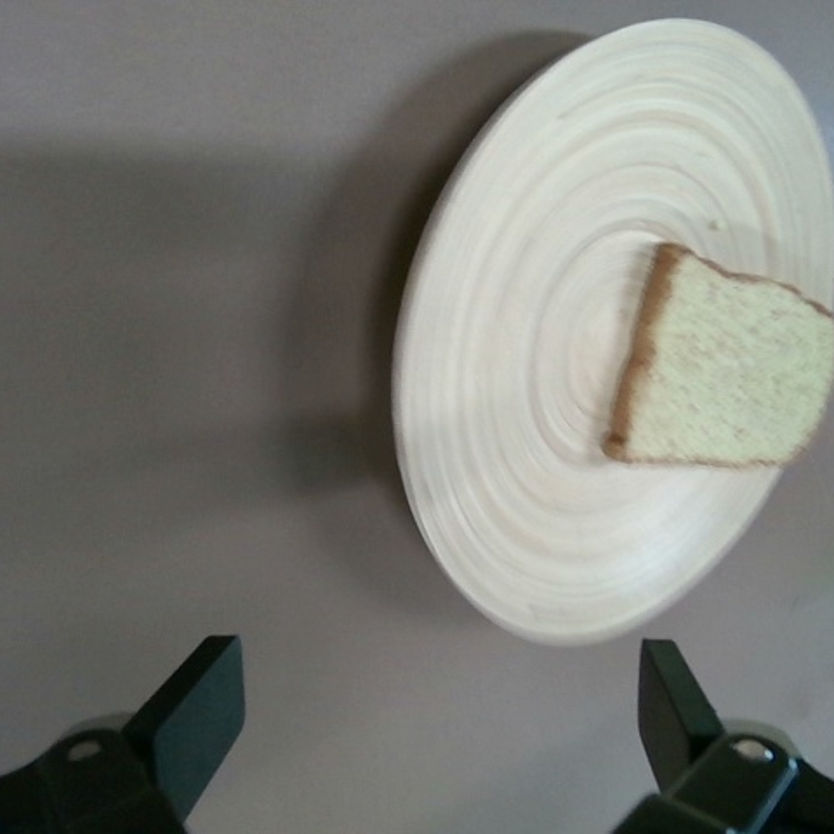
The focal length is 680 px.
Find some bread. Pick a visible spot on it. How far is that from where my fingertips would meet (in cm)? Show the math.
Where the fingertips would meet: at (441, 679), depth ≈ 16.4 cm
Bread: at (728, 365), depth ≈ 38.0 cm
Ahead = object depth - fingertip depth = 38.0 - 16.4 = 21.6 cm
Right of the fingertips ≈ 14.9 cm
Down from the fingertips ≈ -9.5 cm
Straight-line distance = √(ahead² + right² + down²) = √(21.6² + 14.9² + (-9.5)²) = 27.9 cm
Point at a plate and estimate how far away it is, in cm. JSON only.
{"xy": [556, 539], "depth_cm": 35.9}
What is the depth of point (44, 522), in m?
0.220
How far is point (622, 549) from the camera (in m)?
0.398
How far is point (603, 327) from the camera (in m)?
0.344
